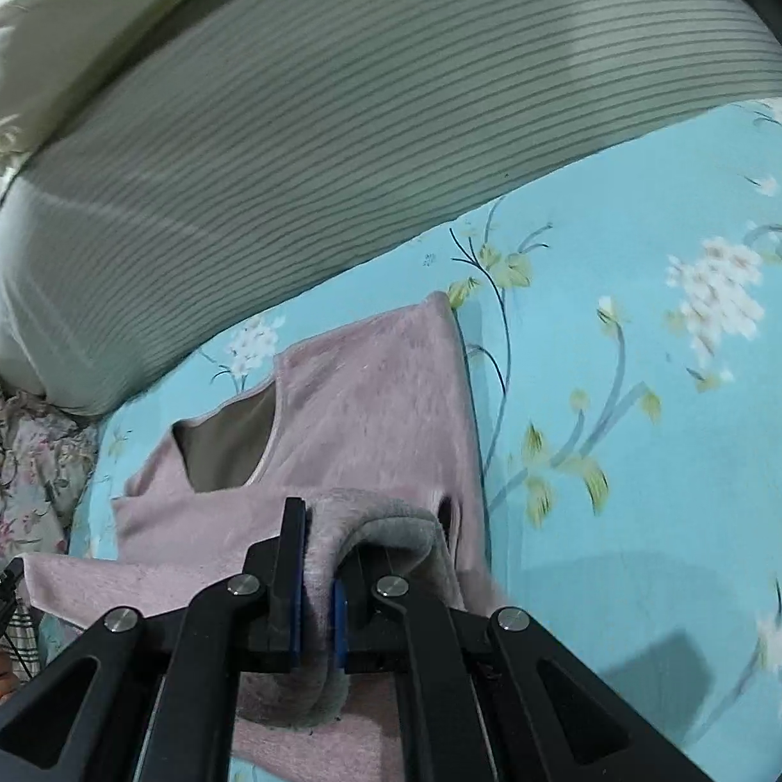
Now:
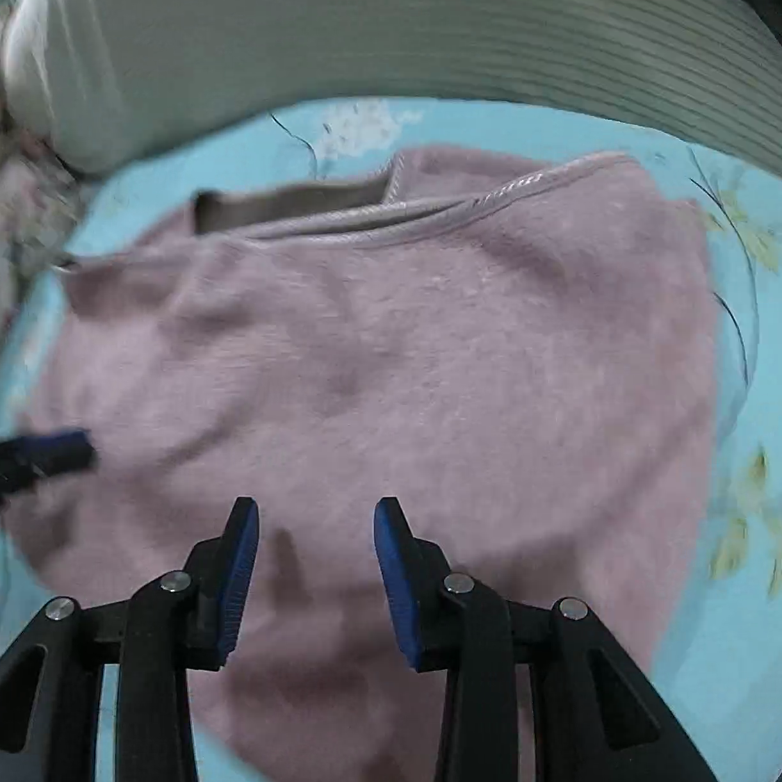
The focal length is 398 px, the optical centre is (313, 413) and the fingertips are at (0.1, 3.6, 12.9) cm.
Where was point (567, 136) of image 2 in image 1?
[370, 285]
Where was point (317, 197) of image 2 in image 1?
[245, 404]
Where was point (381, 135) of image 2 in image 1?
[266, 344]
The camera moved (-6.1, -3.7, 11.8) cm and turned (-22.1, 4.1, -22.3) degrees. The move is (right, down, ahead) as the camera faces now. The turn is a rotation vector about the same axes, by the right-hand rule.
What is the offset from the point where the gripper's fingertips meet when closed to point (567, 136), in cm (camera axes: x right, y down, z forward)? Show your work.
In image 1: (370, 285)
Lens distortion: too large to triangulate
Depth ≈ 15.3 cm
Right of the camera ≈ 14.9 cm
Down from the camera ≈ -16.2 cm
From the fingertips = (right, down, depth) - fingertips = (14.9, -16.2, 15.3) - (0.1, 3.6, 12.9) = (14.8, -19.8, 2.4) cm
Between the fingers? no
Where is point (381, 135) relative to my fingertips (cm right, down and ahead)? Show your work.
In image 1: (266, 344)
Lens distortion: too large to triangulate
Depth ≈ 22.1 cm
Right of the camera ≈ 4.7 cm
Down from the camera ≈ -19.1 cm
From the fingertips = (right, down, depth) - fingertips = (4.7, -19.1, 22.1) - (0.1, 3.6, 12.9) = (4.6, -22.7, 9.2) cm
Between the fingers? no
